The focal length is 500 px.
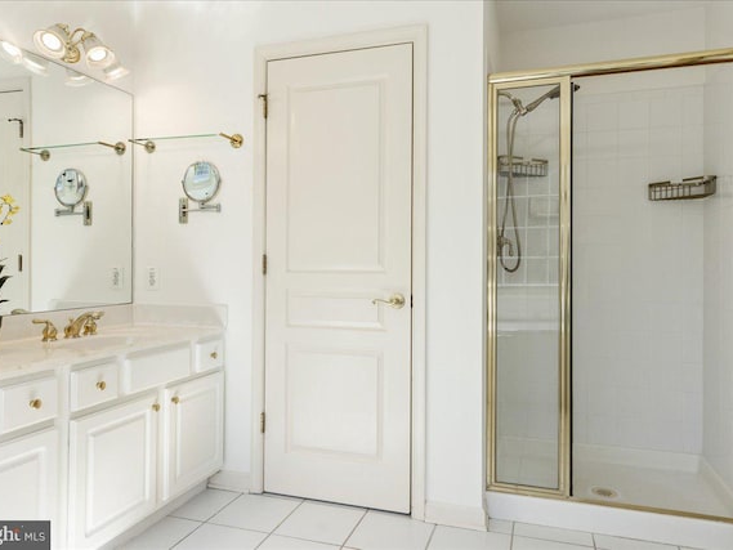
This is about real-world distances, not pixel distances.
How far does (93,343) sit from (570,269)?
6.88 ft

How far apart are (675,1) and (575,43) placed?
0.54 metres

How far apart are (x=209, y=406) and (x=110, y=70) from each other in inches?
68.1

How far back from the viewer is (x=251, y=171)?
2.50 m

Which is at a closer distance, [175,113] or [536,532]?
[536,532]

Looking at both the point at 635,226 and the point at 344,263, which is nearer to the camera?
the point at 344,263

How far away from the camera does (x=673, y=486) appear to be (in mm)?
2559

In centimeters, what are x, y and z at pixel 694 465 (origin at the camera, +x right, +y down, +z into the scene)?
(185, 108, 278)

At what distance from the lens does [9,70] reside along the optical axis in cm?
208

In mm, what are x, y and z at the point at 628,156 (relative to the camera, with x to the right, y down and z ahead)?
(1539, -698, 2906)

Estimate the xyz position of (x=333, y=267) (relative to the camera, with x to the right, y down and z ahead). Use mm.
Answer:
(-158, -37, 2362)

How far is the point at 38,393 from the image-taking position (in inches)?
62.9

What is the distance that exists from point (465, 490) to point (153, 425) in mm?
1354

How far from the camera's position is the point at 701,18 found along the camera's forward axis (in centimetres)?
283

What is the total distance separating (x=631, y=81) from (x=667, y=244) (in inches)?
38.1

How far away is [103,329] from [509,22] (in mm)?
2884

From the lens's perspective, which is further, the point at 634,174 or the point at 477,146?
the point at 634,174

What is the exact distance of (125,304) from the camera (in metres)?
2.65

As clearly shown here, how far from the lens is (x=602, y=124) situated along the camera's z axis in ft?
9.58

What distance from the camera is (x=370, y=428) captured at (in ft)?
7.56

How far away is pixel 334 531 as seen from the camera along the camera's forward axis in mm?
2114
